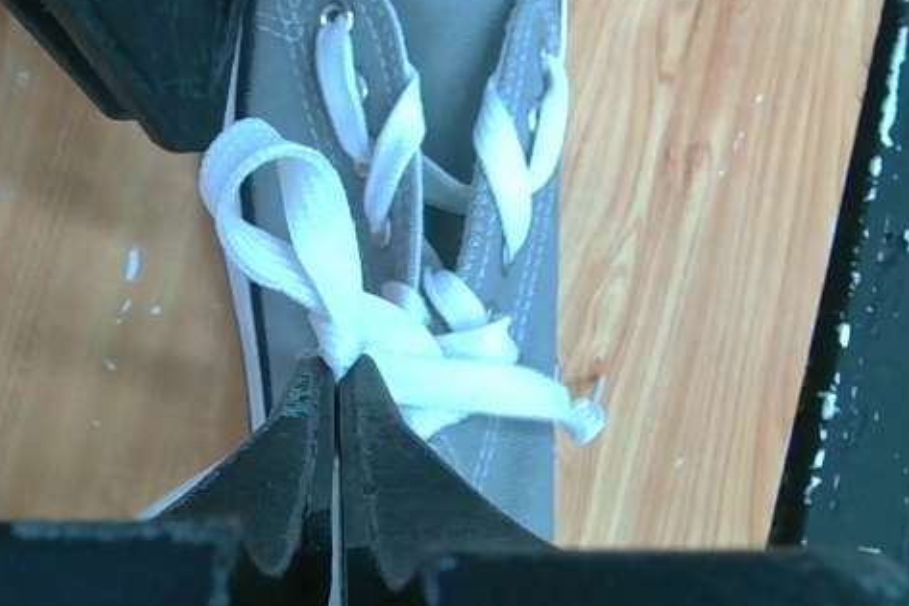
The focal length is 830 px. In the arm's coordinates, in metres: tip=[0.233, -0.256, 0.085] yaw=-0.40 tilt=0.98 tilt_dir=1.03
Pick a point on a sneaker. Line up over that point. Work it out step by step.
Sneaker: at (527, 283)
Spot straight below the gripper: (280, 355)
Error right in the picture ≈ 0.046 m
Error up in the picture ≈ 0.017 m
Picture right, in the arm's axes = (cos(yaw), sin(yaw)) = (cos(-0.40), sin(-0.40)) = (0.921, -0.389)
Picture up, in the arm's axes = (-sin(yaw), cos(yaw)) = (0.389, 0.921)
Move = error right * picture right + error up * picture up = 0.046 * (0.921, -0.389) + 0.017 * (0.389, 0.921) = (0.049, -0.002) m
Goal = tip + move = (0.233, -0.256) + (0.049, -0.002) = (0.282, -0.258) m
Length of the move = sqrt(0.049^2 + (-0.002)^2) = 0.049 m
Lined up before moving (within 0.02 m)? 0.049 >= 0.02, so no
